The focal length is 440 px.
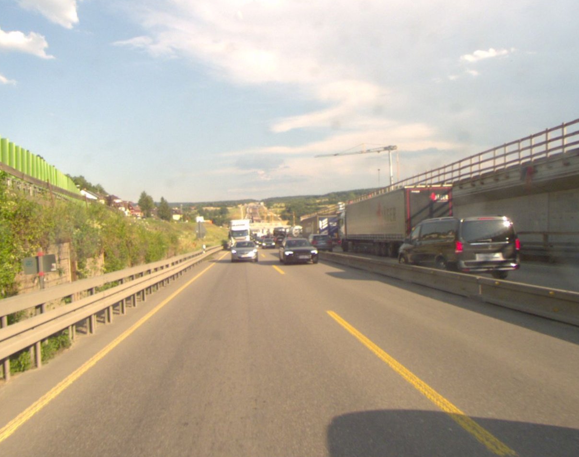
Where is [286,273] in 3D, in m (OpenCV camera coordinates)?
(-0.29, 2.01, 19.00)

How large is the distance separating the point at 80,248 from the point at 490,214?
27.3 metres

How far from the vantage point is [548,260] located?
20.5 metres

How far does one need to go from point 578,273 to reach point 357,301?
372 inches

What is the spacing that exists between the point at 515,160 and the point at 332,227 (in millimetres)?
28589

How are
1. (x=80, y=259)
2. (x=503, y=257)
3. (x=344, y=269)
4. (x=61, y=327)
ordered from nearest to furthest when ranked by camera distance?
(x=61, y=327)
(x=80, y=259)
(x=503, y=257)
(x=344, y=269)

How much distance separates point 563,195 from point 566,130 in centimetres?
359

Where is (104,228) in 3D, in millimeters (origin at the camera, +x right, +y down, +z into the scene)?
(-5373, 7, 11940)

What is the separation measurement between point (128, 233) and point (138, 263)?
120 centimetres

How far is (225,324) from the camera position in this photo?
830cm

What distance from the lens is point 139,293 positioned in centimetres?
999

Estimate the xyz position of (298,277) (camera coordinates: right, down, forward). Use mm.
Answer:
(223, 1967, 17186)

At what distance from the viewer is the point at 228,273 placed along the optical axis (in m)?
20.7

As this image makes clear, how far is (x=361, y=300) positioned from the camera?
1118cm

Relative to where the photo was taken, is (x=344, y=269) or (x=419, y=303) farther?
(x=344, y=269)

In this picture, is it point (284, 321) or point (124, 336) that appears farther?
point (284, 321)

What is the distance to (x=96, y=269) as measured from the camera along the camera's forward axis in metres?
11.9

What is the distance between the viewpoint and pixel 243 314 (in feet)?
31.1

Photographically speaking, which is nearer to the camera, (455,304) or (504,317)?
(504,317)

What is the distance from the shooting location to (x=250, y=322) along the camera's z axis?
8.43m

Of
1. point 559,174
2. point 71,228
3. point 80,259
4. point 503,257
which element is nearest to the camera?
point 71,228

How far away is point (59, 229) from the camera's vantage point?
874 centimetres

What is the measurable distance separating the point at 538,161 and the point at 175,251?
22023 mm
